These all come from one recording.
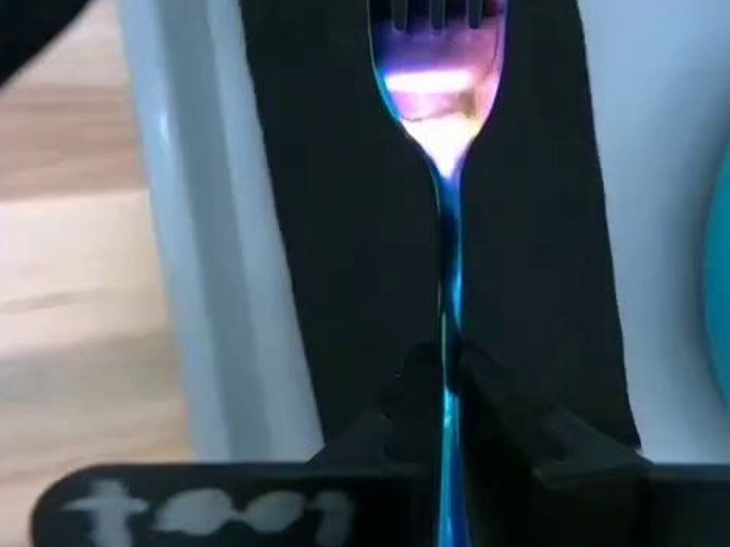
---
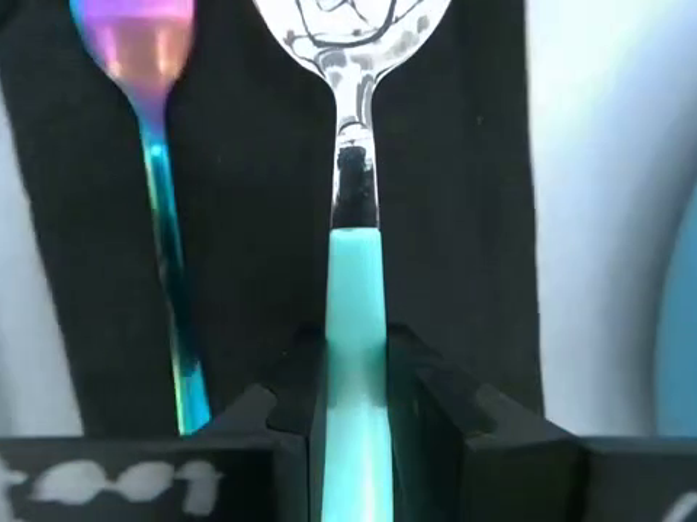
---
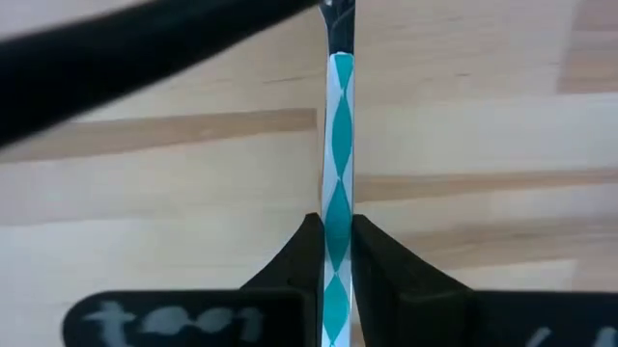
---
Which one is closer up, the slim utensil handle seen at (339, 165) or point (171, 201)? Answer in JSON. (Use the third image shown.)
{"answer": "slim utensil handle seen at (339, 165)"}
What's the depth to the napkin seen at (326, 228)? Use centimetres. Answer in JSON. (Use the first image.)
{"answer_cm": 16.1}
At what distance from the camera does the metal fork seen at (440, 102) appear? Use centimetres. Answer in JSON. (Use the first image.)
{"answer_cm": 9.9}
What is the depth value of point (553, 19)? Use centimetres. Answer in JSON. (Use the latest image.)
{"answer_cm": 11.5}
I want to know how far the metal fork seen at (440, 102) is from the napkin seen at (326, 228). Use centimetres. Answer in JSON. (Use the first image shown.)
{"answer_cm": 7.0}
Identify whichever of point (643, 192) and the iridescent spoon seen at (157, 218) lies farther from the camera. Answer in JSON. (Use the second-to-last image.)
{"answer": "point (643, 192)"}
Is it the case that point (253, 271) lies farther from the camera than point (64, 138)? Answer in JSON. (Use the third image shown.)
{"answer": true}
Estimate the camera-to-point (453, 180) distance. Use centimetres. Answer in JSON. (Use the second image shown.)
{"answer_cm": 12.7}
